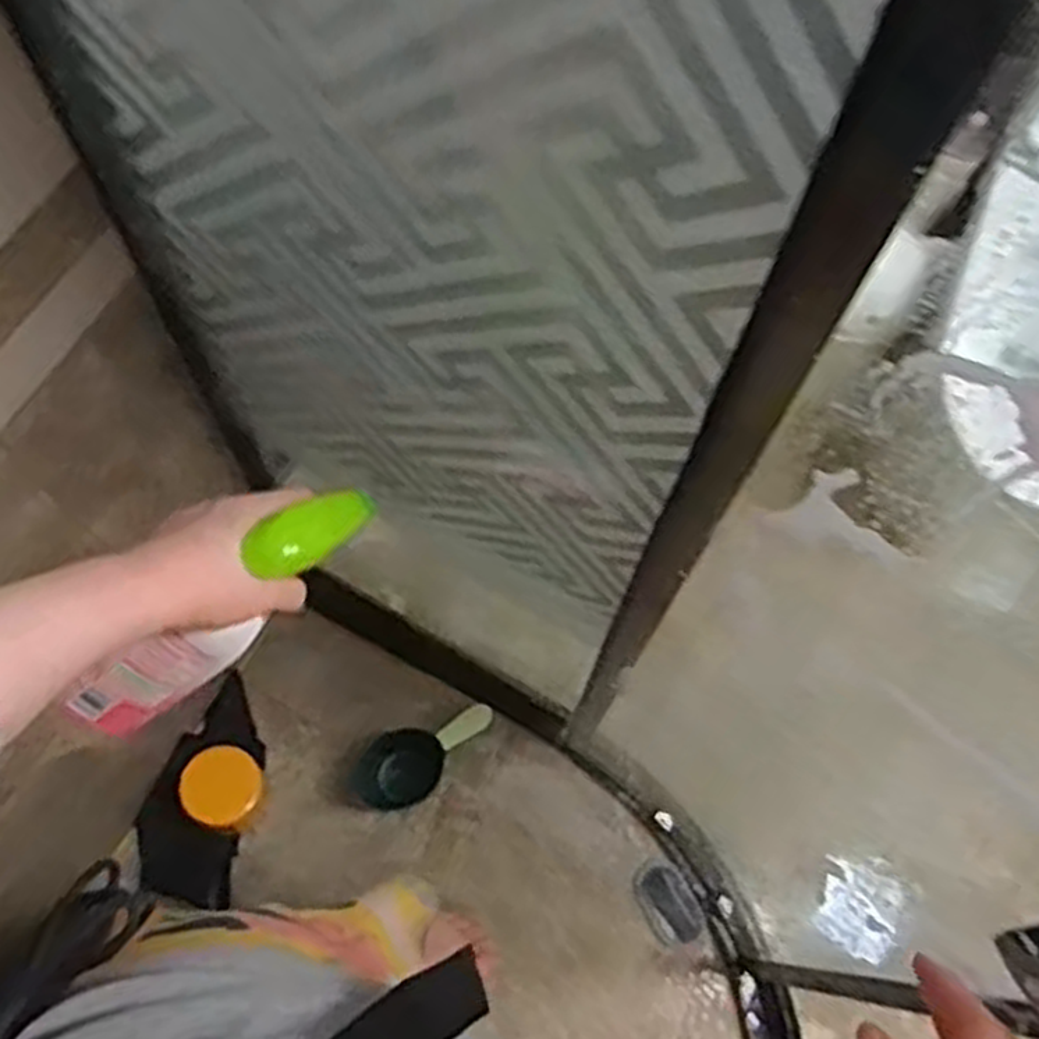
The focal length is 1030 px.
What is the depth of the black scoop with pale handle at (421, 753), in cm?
141.3
